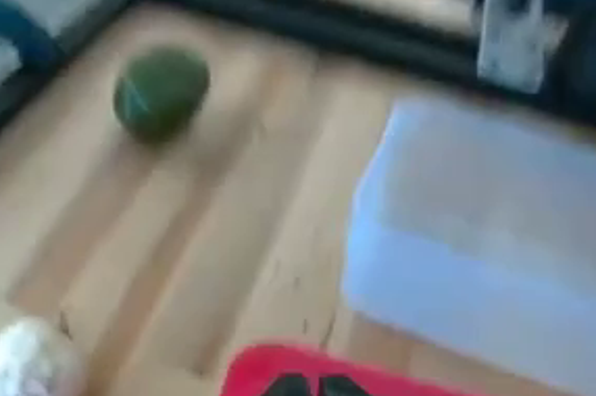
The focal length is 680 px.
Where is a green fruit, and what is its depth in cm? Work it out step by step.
Position in the image: (161, 86)
Endpoints: (132, 132), (186, 51)
Apparent span = sqrt((186 - 132)**2 + (132 - 51)**2) = 97 px
Real span ~ 6.3 cm
Distance from the camera = focal length * real span / apparent span = 680 * 6.3 / 97 = 44.2 cm
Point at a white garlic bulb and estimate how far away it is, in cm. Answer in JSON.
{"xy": [32, 380], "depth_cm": 27.1}
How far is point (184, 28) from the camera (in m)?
0.539
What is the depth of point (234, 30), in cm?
55.0
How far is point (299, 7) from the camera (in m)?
0.561
